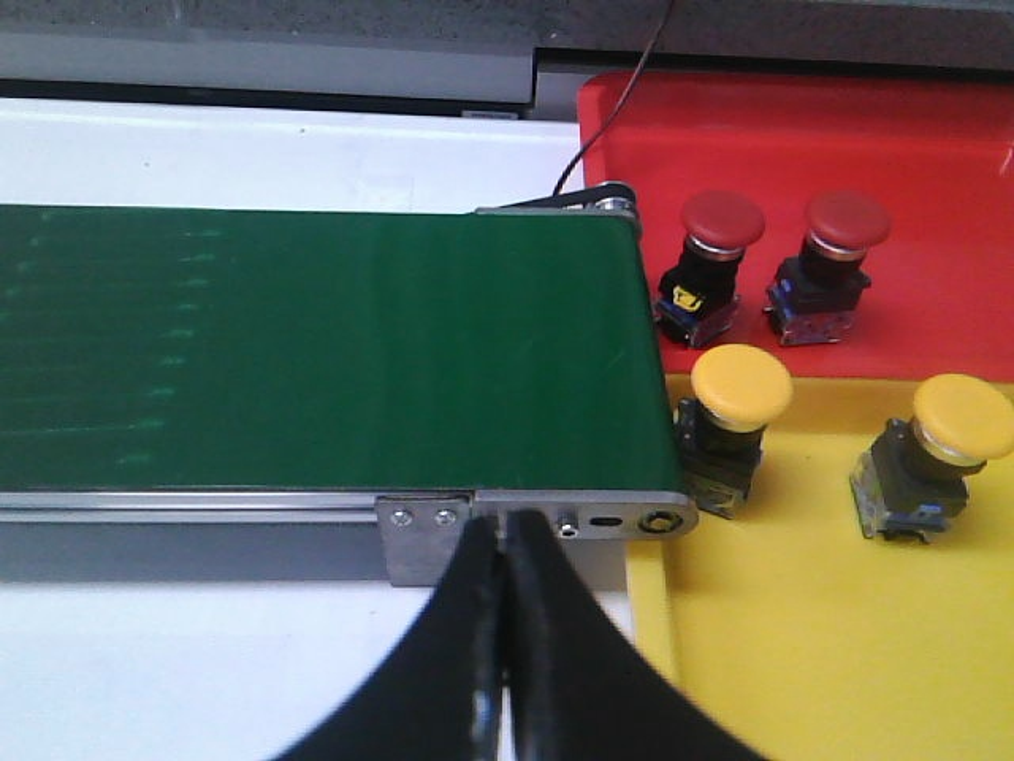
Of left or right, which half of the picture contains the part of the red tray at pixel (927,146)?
right
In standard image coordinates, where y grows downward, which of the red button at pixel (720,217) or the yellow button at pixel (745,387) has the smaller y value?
the red button
